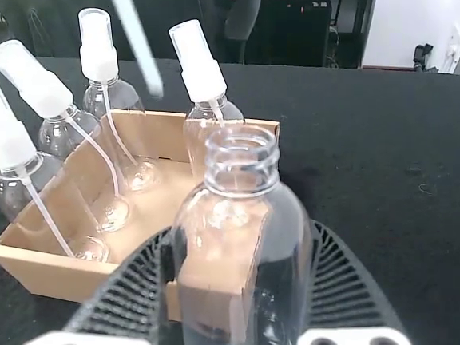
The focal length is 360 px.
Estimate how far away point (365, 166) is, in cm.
31.2
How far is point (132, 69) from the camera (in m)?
0.465
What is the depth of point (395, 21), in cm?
185.6
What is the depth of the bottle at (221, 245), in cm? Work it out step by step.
Physical size ≈ 4.3 cm
Opposite edges: (172, 245), (311, 245)
Size in the image = 311 − 172 = 139 px
Distance from the camera = focal length × physical size ÷ size in the image = 360 × 4.3 ÷ 139 = 11.1 cm
